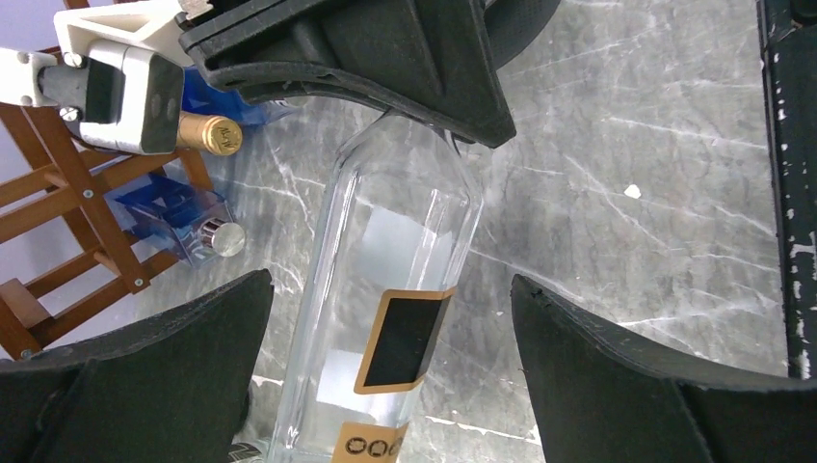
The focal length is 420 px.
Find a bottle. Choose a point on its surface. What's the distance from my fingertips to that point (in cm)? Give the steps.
Where the fingertips would meet: pixel (390, 283), depth ~ 14.9 cm
Bottle: pixel (404, 198), depth ~ 16.3 cm
Forward = object depth - fingertip depth = 16.3 - 14.9 = 1.4 cm
Right of the fingertips ~ 0.5 cm
Down from the fingertips ~ -3.1 cm
Straight-line distance = sqrt(forward**2 + right**2 + down**2) = sqrt(1.4**2 + 0.5**2 + (-3.1)**2) = 3.4 cm
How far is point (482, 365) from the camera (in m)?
0.310
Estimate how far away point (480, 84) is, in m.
0.169
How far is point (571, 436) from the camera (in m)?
0.094
